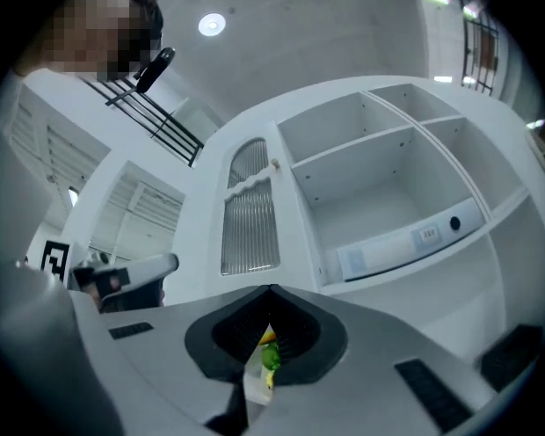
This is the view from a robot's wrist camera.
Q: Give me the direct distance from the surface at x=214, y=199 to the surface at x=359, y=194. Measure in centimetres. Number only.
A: 55.7
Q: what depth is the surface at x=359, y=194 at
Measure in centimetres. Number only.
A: 46.5
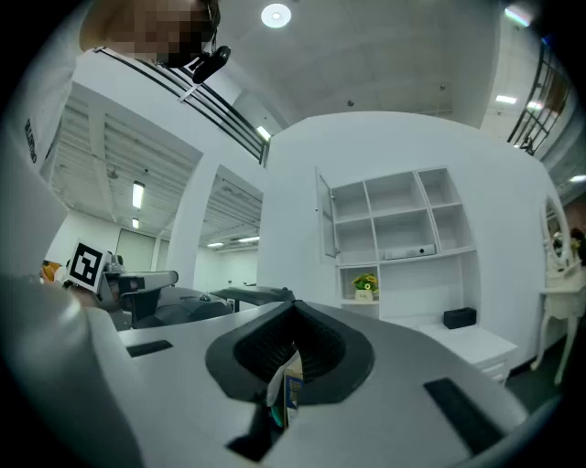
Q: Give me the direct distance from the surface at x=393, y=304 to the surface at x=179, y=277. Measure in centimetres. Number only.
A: 173.2
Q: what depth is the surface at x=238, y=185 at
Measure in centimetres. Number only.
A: 175.3
